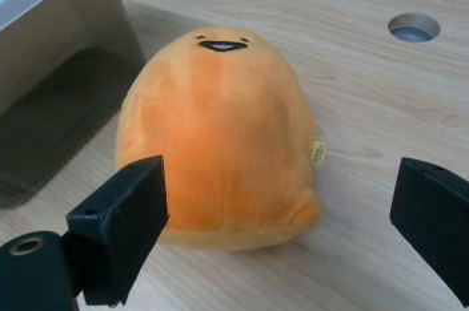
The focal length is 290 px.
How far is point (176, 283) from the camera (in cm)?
20.0
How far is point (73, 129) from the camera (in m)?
0.283
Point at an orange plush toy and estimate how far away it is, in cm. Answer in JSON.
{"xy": [216, 112], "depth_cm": 13.7}
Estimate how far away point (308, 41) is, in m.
0.311
